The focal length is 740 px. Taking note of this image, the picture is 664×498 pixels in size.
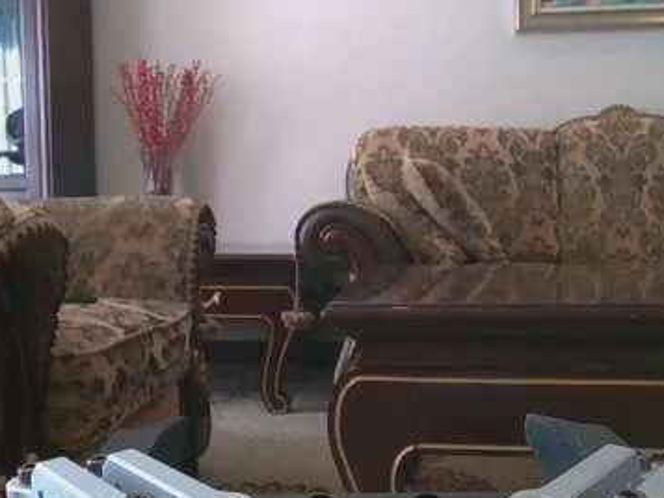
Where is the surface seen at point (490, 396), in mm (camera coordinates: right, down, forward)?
(208, 195, 966)

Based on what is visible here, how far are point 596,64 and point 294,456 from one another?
6.601 ft

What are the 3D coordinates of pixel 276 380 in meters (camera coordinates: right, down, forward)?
(-0.175, 0.409, 2.277)

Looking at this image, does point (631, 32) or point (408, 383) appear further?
point (631, 32)

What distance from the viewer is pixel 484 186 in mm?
2656

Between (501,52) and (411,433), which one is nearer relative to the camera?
(411,433)

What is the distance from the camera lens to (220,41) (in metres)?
3.098

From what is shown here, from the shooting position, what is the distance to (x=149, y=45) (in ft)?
10.268

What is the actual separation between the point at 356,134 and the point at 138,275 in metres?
1.628

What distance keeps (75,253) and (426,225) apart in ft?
3.499

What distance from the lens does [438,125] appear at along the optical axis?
3014 millimetres

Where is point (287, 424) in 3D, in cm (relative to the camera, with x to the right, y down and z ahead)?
(-13.3, 52.1, 216.2)

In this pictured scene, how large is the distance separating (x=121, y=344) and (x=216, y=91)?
2.113 metres

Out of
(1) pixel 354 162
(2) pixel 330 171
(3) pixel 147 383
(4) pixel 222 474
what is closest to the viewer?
(3) pixel 147 383

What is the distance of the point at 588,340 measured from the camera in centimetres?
94.1

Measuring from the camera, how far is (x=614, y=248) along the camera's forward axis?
254.2 centimetres

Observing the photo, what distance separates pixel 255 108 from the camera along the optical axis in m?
3.094

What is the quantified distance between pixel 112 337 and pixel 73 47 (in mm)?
2141

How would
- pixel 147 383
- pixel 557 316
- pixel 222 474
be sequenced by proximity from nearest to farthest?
1. pixel 557 316
2. pixel 147 383
3. pixel 222 474

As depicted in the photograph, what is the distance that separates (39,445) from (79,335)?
0.624 ft

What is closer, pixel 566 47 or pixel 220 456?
pixel 220 456

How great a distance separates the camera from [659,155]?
2.644 meters

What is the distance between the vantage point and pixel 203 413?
5.573ft
